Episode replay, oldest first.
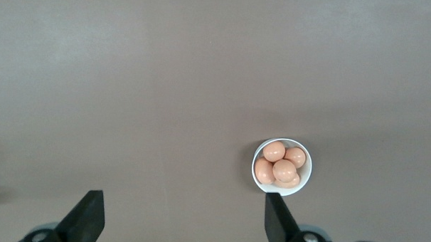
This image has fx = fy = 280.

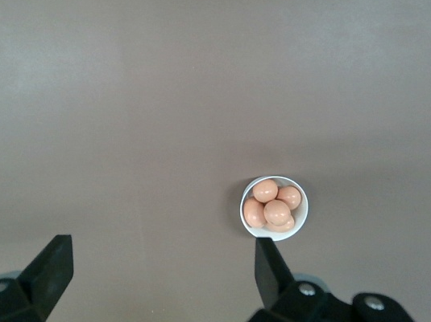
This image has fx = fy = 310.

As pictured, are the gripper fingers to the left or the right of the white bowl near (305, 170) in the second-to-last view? left
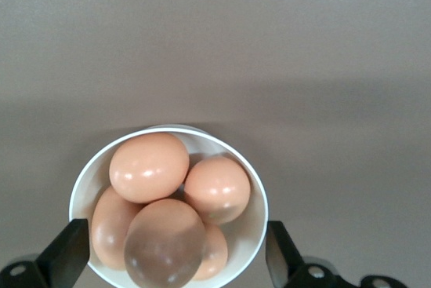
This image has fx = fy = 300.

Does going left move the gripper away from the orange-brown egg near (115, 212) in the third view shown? No.
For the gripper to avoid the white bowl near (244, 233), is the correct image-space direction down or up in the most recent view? up
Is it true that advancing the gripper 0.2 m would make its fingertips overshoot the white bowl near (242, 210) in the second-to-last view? No.
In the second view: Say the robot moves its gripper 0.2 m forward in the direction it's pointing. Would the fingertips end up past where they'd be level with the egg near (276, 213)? No.
